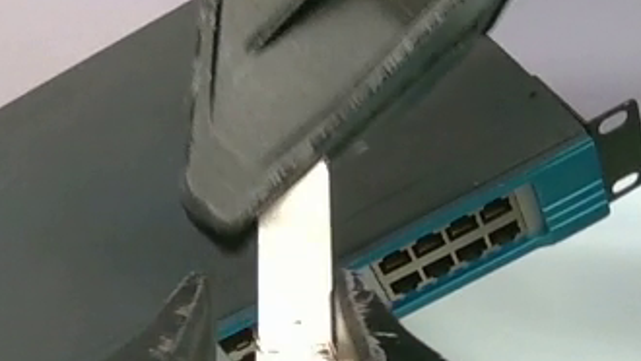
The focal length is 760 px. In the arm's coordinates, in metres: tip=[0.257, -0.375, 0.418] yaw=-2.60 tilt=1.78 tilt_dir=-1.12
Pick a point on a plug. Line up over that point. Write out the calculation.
Plug: pixel (296, 294)
Where the gripper would land: (273, 292)
Gap right in the image ≈ 0.005 m
Gap up in the image ≈ -0.003 m
Image right, in the arm's axes = (cos(yaw), sin(yaw)) = (cos(-2.60), sin(-2.60)) = (-0.857, -0.516)
Image up, in the arm's axes = (-sin(yaw), cos(yaw)) = (0.516, -0.857)
Move = gap right · image right + gap up · image up = 0.005 · (-0.857, -0.516) + (-0.003) · (0.516, -0.857) = (-0.006, 0.000) m
Goal = tip + move = (0.257, -0.375) + (-0.006, 0.000) = (0.251, -0.375) m
Distance to move = √((-0.006)² + 0.000²) = 0.006 m
Lined up before moving (within 0.02 m)? 0.006 < 0.02, so yes
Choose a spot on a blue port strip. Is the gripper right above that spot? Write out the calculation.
Blue port strip: pixel (509, 216)
Where the gripper would land: (273, 292)
Gap right in the image ≈ 0.051 m
Gap up in the image ≈ 0.113 m
Image right, in the arm's axes = (cos(yaw), sin(yaw)) = (cos(-2.60), sin(-2.60)) = (-0.857, -0.516)
Image up, in the arm's axes = (-sin(yaw), cos(yaw)) = (0.516, -0.857)
Move = gap right · image right + gap up · image up = 0.051 · (-0.857, -0.516) + 0.113 · (0.516, -0.857) = (0.015, -0.123) m
Goal = tip + move = (0.257, -0.375) + (0.015, -0.123) = (0.272, -0.498) m
Distance to move = √(0.015² + (-0.123)²) = 0.124 m
Lined up (within 0.02 m)? 0.124 ≥ 0.02, so no
